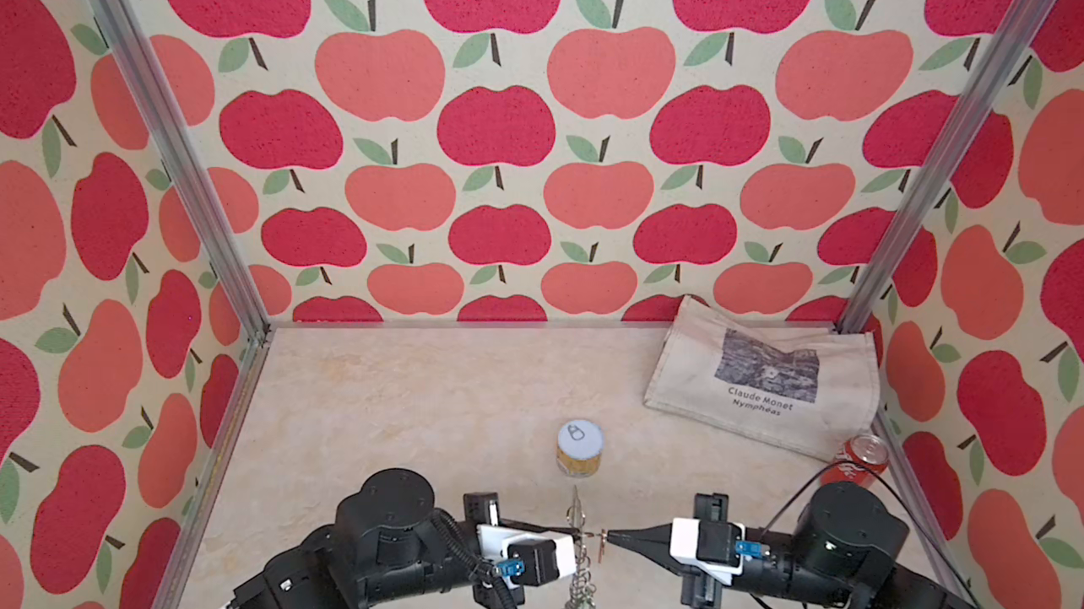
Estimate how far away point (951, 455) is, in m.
0.972
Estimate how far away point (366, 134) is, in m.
0.989
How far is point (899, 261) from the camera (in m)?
1.113
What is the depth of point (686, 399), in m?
1.078
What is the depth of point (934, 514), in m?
1.014
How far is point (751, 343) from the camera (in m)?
1.125
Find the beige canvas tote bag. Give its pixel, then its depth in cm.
(809, 389), 101.9 cm
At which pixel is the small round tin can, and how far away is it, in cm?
(580, 443), 99.5 cm
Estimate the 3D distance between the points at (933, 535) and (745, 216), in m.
0.614
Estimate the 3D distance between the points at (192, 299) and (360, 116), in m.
0.433
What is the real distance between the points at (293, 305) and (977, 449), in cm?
121.9
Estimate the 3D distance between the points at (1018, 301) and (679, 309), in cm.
51.0
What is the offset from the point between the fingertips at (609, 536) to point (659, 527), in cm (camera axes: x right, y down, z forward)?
4.3, -1.3, -2.0
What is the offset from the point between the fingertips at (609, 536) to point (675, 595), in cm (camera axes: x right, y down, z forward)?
6.1, 5.5, -0.4
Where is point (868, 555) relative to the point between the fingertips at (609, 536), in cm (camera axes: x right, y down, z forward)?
17.6, -1.5, -11.9
